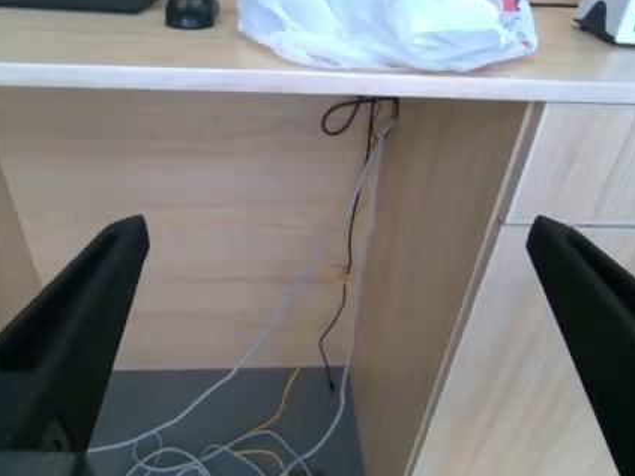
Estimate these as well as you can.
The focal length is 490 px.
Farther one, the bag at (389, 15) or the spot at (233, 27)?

spot at (233, 27)

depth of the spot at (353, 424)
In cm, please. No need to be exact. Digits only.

112

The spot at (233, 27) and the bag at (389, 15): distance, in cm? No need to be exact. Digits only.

19

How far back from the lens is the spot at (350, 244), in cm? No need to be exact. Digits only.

102

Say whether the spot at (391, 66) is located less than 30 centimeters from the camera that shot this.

no

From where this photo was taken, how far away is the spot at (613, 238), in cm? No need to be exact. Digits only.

55

